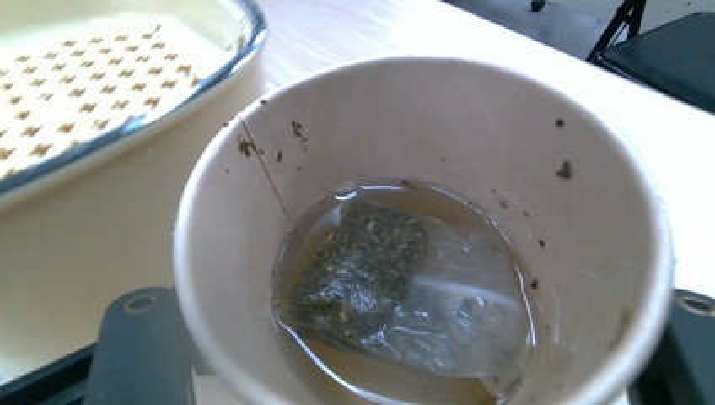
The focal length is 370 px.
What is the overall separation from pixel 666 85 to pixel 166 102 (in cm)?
88.3

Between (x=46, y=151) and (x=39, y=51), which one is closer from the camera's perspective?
(x=46, y=151)

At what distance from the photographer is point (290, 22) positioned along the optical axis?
0.390m

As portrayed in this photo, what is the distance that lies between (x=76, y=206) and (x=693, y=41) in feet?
3.532

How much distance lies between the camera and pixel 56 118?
5.00 inches

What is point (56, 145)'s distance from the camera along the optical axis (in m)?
0.118

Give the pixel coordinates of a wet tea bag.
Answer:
(363, 270)

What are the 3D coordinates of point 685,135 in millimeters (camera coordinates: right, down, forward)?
(239, -48, 265)

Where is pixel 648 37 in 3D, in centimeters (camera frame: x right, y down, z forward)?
(62.4, -35.1, 77.8)

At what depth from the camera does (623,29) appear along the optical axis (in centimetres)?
83.2

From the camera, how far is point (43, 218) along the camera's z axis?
85 mm

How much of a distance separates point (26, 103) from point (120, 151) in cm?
8.7

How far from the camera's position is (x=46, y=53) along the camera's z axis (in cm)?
15.6

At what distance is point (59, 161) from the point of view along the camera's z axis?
7.5 centimetres

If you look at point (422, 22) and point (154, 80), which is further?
point (422, 22)

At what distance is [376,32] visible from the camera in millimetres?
371

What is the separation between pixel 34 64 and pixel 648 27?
1.451 m

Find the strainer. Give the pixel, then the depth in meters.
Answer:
(91, 76), 0.145 meters

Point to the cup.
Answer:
[540, 194]

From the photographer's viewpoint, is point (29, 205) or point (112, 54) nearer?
point (29, 205)
